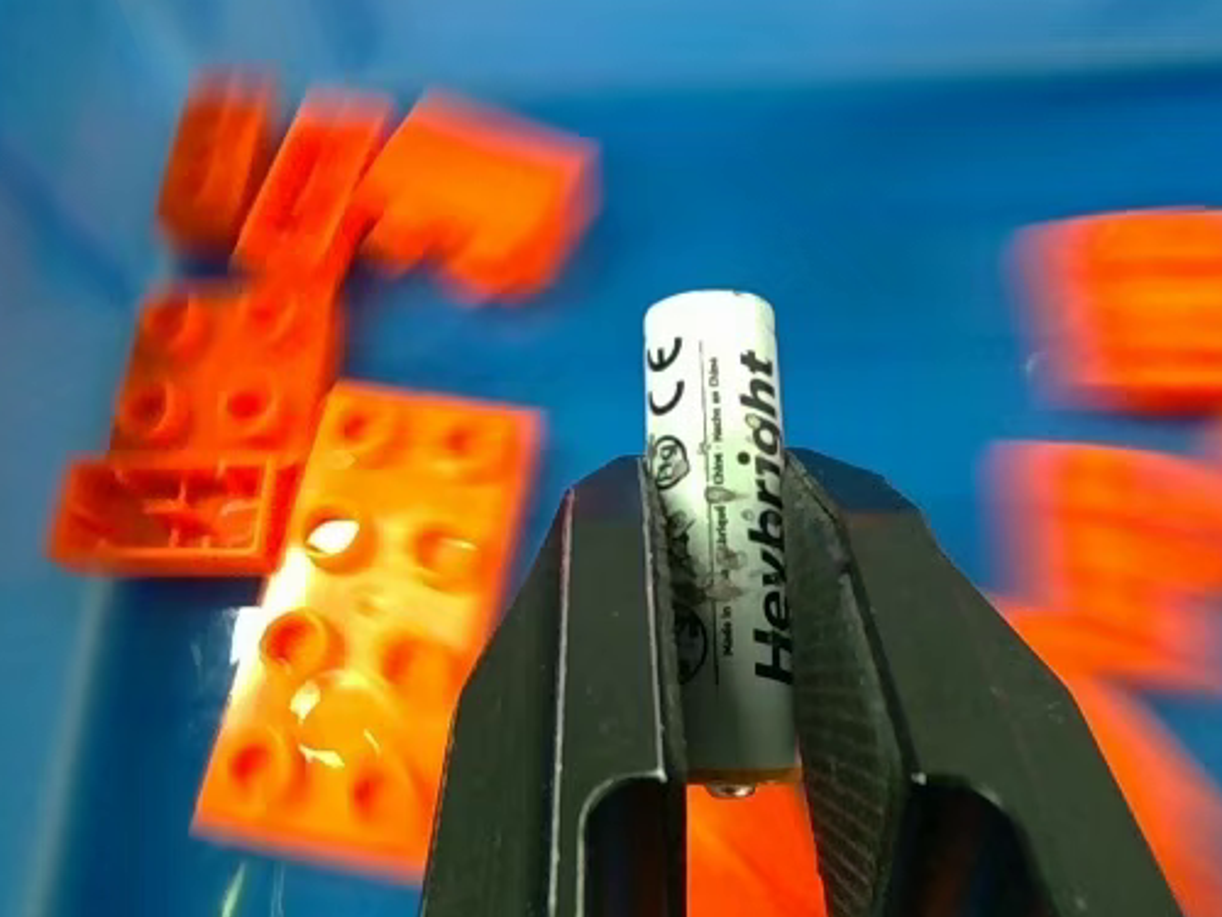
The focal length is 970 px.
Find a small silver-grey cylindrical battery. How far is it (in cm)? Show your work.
Position in the image: (717, 507)
Endpoints: (709, 291), (727, 792)
Apparent size = sqrt((727 - 709)**2 + (792 - 291)**2) = 501 px
True size ~ 5.3 cm
Depth = focal length * true size / apparent size = 970 * 5.3 / 501 = 10.3 cm
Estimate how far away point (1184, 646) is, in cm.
13.3
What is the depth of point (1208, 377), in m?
0.148
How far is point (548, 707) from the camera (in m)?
0.063
